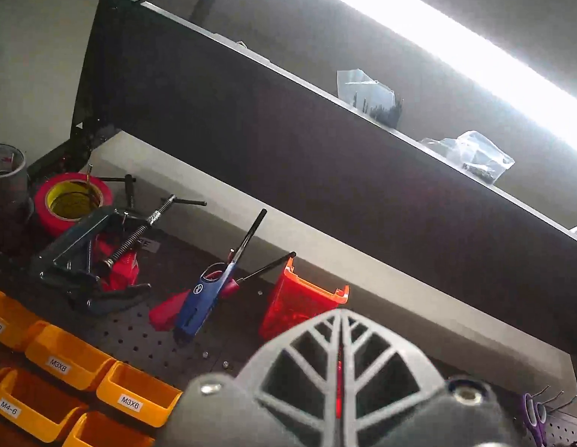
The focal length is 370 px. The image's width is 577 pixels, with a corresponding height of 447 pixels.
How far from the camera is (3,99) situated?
3.060 ft

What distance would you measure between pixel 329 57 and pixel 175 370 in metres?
0.99

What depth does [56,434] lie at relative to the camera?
378mm

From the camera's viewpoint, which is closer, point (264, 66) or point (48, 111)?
point (264, 66)

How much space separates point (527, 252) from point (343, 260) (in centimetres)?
44.8

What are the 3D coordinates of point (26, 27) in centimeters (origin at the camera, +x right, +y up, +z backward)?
(-94.4, 68.3, -118.4)

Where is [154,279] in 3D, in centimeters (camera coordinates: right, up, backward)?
(-23.2, -9.7, -64.1)

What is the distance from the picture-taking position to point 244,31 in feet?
3.71

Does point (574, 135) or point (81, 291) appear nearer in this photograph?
point (81, 291)

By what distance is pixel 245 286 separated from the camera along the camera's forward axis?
693 mm

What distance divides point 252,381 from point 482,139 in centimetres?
67.2

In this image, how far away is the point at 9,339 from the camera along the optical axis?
429mm

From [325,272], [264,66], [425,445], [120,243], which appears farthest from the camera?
[325,272]

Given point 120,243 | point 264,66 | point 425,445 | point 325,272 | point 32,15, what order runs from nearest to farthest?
1. point 425,445
2. point 120,243
3. point 264,66
4. point 325,272
5. point 32,15

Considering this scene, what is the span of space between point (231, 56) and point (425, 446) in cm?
67.5

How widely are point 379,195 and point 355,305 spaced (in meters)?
0.30

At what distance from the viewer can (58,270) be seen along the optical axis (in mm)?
442

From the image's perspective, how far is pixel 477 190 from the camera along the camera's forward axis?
2.100 feet

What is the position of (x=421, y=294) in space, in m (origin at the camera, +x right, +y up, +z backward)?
(0.364, -0.200, -0.977)

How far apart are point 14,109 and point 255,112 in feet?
2.36

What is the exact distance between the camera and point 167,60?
0.68 metres

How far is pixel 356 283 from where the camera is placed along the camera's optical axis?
927mm

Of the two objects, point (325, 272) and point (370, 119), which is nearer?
point (370, 119)
